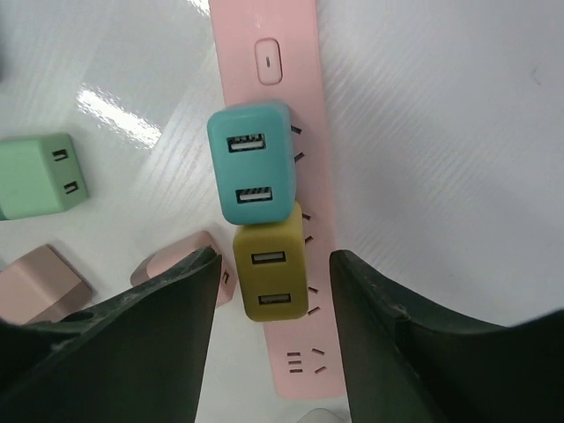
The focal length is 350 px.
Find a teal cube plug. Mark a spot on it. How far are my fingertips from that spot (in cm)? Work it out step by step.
Where the fingertips would meet: pixel (273, 252), depth: about 14.9 cm
Teal cube plug: pixel (41, 181), depth: about 17.1 cm
Ahead = object depth - fingertip depth = 17.1 - 14.9 = 2.2 cm
Right of the fingertips: about -11.7 cm
Down from the fingertips: about -3.2 cm
Distance = sqrt(ahead^2 + right^2 + down^2) = sqrt(2.2^2 + (-11.7)^2 + (-3.2)^2) = 12.3 cm
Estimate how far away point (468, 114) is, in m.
0.17
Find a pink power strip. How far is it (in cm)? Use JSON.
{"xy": [304, 352], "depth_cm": 19.8}
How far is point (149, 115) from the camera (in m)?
0.18
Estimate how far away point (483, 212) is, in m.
0.19
